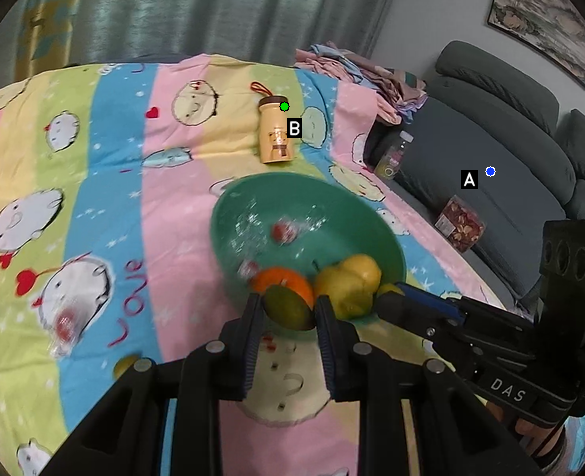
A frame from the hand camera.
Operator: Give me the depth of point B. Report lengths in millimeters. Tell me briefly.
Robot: Close to 443 mm.
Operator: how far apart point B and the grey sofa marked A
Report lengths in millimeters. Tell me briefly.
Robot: My estimate is 608 mm.
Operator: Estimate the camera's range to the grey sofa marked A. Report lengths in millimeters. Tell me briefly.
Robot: Maybe 521 mm.
